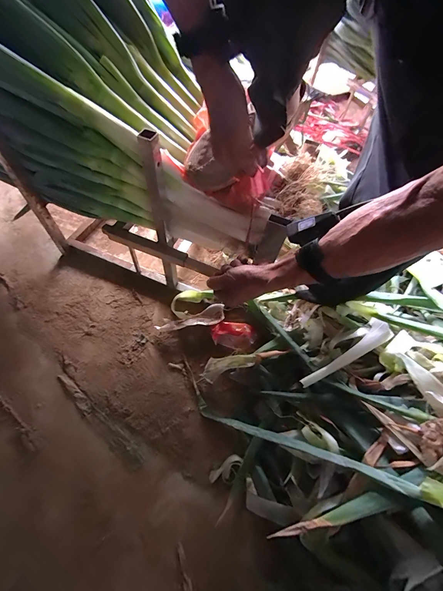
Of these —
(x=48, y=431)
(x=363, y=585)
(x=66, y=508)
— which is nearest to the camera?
(x=363, y=585)

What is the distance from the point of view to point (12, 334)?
68.9 centimetres

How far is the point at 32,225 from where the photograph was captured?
0.896 m

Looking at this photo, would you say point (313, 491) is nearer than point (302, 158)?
Yes

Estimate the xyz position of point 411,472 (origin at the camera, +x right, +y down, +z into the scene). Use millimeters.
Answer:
(288, 269, 412)

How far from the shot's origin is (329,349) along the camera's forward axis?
23.62 inches

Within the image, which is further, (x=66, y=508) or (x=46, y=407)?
(x=46, y=407)

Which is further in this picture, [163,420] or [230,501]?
[163,420]

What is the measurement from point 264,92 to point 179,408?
1.980ft

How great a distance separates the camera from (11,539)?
0.471 metres

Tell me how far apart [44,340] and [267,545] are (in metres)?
0.657

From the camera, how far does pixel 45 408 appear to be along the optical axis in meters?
0.610

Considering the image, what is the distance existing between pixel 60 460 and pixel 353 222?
2.218 ft

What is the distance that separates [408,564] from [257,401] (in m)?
0.334

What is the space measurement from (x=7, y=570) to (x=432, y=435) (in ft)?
2.379

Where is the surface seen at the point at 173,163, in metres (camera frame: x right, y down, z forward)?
(-0.086, -0.235, 0.486)

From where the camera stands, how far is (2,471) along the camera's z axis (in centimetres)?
53.8

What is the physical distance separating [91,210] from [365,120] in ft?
4.015

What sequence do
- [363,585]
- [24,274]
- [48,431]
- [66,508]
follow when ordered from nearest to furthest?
[363,585]
[66,508]
[48,431]
[24,274]

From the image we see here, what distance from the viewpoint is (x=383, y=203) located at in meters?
0.298

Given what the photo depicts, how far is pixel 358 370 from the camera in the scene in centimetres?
61.5

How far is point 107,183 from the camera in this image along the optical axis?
0.565 metres

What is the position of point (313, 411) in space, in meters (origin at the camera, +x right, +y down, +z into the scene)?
(0.191, 0.239, 0.562)
